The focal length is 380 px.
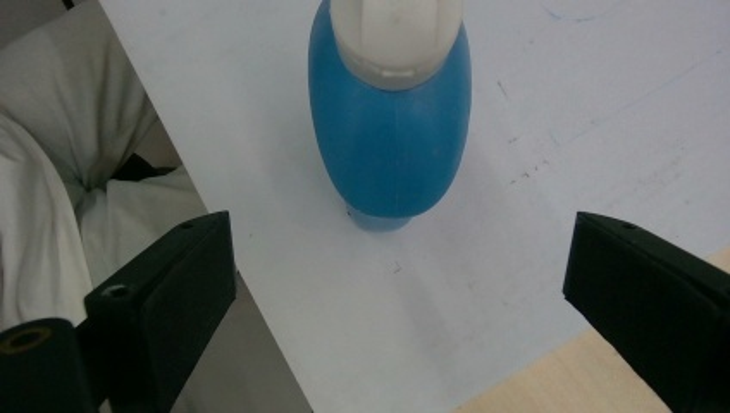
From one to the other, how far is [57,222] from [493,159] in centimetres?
42.5

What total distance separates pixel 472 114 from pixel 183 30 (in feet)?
0.767

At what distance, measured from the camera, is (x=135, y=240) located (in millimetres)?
391

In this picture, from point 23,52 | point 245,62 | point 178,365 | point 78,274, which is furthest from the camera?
point 23,52

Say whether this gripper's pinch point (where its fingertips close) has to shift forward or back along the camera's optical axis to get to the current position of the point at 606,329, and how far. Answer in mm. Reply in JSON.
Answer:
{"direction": "back", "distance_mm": 28}

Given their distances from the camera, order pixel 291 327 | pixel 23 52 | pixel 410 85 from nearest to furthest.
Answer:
pixel 410 85
pixel 291 327
pixel 23 52

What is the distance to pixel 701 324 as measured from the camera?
61 mm

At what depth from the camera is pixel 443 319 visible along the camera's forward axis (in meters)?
0.267

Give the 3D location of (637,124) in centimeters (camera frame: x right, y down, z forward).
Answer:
(20.7, -6.2, 28.1)

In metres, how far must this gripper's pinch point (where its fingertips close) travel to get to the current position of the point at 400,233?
0.163

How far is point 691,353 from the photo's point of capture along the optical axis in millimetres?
64

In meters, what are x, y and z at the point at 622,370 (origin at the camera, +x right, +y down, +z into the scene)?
(0.187, 0.120, 0.269)

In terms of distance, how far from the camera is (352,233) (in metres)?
0.274

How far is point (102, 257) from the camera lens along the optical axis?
1.250 ft

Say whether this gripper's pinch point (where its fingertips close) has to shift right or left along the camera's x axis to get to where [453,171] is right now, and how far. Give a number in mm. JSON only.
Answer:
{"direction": "right", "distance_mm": 22}

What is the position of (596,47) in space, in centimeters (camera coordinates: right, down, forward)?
(17.9, -12.3, 28.7)

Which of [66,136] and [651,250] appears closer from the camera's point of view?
[651,250]

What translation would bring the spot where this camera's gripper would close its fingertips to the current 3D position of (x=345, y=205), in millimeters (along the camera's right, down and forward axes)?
(-23, -7, 163)

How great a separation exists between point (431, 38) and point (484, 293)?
0.219 metres

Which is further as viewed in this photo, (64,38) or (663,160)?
(64,38)

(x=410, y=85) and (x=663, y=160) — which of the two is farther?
(x=663, y=160)

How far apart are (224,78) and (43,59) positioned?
289mm

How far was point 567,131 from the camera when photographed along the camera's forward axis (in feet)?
0.920

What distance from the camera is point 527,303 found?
0.878ft

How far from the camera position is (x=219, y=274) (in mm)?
89

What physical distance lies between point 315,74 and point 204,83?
207 millimetres

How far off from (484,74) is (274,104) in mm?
162
